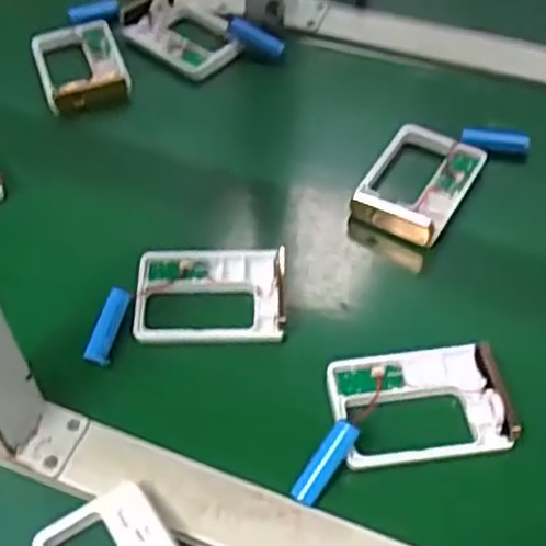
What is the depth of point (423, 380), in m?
0.451
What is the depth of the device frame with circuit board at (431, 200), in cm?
57.3
